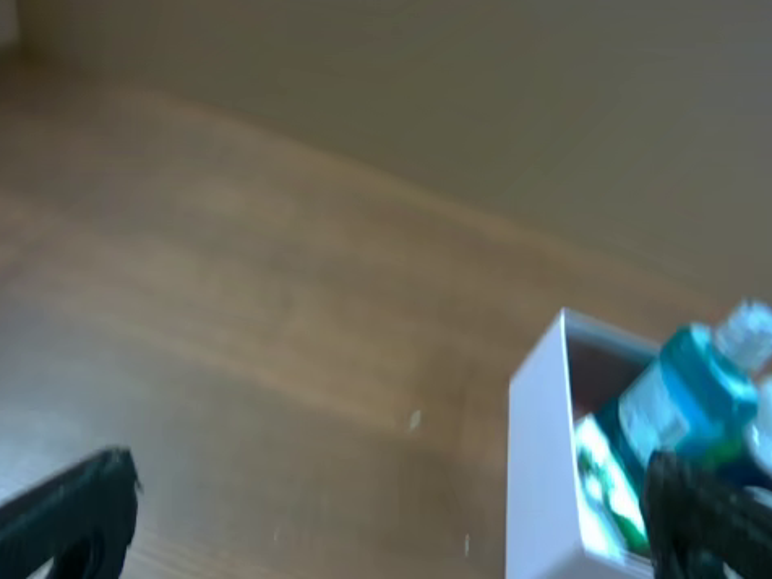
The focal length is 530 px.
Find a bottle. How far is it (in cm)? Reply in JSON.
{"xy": [685, 409], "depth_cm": 36.0}
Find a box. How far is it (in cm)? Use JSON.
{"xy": [587, 359], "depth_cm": 43.1}
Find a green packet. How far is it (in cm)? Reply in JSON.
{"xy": [609, 490], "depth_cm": 35.8}
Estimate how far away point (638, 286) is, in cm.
67.8
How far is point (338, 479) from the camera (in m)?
0.35
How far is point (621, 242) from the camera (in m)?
0.69
